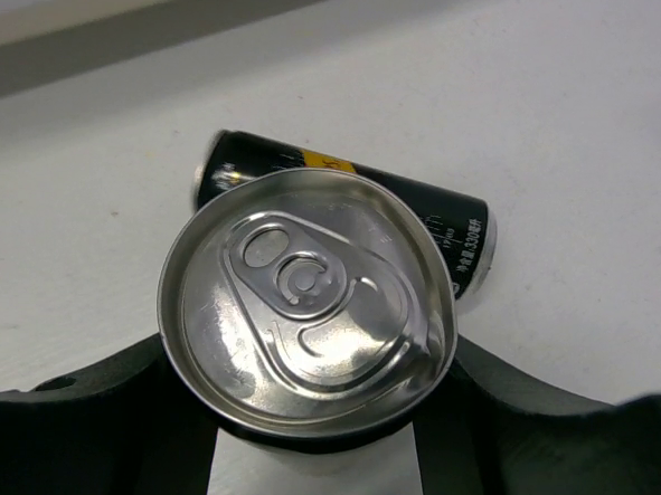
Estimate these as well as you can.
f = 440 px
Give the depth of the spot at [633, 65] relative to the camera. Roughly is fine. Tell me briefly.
Somewhere near 346 mm.
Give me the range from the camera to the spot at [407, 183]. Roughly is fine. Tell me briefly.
220 mm from the camera.
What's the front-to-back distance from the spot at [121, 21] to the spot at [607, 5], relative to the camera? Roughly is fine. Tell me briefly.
Roughly 59 mm farther from the camera.
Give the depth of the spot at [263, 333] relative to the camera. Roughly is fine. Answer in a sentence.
It's about 89 mm away.
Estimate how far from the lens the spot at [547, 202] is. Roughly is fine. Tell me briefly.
Maybe 287 mm.
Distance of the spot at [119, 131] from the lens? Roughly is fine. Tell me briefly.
278 mm.
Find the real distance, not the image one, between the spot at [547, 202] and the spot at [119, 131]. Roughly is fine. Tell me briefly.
Roughly 281 mm.
